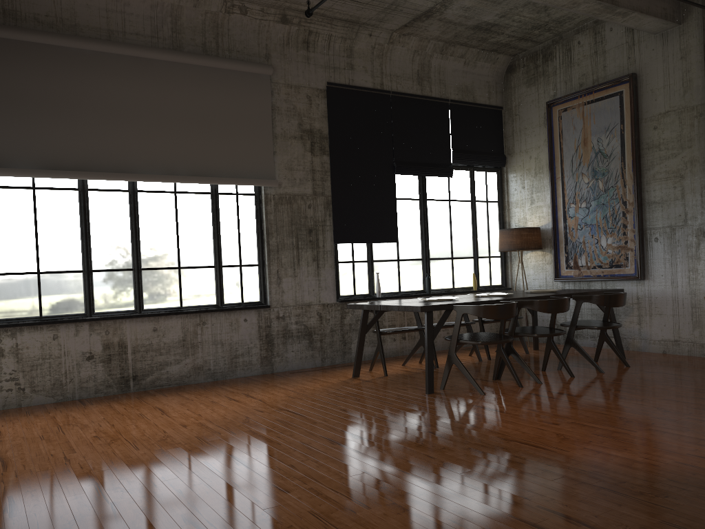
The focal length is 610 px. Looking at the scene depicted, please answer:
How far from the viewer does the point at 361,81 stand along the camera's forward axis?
9839 mm

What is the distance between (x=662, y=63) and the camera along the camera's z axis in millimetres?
8855

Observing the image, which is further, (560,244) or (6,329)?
(560,244)

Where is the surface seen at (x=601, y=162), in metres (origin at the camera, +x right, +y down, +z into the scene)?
(3.97, -1.94, 9.73)

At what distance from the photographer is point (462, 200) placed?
36.3 feet

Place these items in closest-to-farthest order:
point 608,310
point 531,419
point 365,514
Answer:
point 365,514
point 531,419
point 608,310

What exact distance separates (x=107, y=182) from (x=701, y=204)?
8.05 meters

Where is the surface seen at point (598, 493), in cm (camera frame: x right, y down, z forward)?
(149, 126, 368)

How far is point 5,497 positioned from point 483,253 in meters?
8.88

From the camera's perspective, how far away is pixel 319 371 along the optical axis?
8.91 m

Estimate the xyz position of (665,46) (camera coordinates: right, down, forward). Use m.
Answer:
(4.52, -3.43, 8.81)

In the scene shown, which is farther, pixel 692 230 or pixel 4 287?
pixel 692 230

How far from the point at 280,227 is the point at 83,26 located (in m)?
3.61

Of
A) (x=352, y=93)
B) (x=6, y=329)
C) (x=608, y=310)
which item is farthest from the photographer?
(x=352, y=93)

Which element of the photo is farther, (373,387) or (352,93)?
(352,93)

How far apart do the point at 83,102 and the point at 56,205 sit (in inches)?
52.7

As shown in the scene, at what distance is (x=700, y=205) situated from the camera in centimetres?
850

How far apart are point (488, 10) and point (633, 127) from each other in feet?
9.20

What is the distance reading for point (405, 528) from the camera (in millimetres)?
3309

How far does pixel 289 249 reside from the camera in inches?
360

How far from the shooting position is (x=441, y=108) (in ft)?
35.2

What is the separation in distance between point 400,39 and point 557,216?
13.1 feet

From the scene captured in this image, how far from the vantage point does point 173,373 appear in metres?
8.21
